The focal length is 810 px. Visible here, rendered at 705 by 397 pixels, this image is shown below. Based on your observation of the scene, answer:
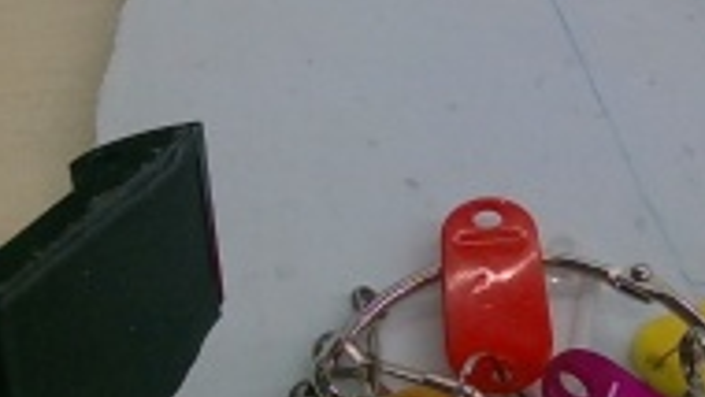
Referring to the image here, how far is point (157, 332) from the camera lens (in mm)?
83

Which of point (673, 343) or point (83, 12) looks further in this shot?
point (83, 12)

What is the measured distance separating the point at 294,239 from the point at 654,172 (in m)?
0.099

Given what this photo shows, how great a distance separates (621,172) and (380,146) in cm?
6.6

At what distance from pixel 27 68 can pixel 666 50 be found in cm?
19.6

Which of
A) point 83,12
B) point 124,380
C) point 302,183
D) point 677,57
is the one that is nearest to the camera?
point 124,380

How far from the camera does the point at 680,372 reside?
16.6cm

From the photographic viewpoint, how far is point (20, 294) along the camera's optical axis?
0.209 ft

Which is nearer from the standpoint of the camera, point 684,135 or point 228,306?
point 228,306

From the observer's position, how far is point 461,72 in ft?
0.774

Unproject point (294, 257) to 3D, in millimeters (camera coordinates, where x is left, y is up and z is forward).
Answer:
(12, -13, 193)

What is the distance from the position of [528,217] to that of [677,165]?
0.060 m

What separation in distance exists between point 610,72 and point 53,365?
20.5 cm

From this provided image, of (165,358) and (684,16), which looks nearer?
(165,358)

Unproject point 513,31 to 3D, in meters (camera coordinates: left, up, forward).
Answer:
(-0.051, 0.053, 0.249)

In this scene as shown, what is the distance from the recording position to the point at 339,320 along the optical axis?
0.599 feet

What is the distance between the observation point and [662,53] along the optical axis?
246mm

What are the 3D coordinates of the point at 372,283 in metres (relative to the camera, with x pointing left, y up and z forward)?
(-0.006, -0.019, 0.189)

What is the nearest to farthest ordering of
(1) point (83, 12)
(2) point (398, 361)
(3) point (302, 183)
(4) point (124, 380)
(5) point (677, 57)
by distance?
1. (4) point (124, 380)
2. (2) point (398, 361)
3. (3) point (302, 183)
4. (5) point (677, 57)
5. (1) point (83, 12)

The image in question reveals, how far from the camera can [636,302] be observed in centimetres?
18.4

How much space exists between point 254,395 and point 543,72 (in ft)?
0.416

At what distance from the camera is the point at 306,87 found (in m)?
0.229

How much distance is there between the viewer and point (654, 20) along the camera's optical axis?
25.6cm
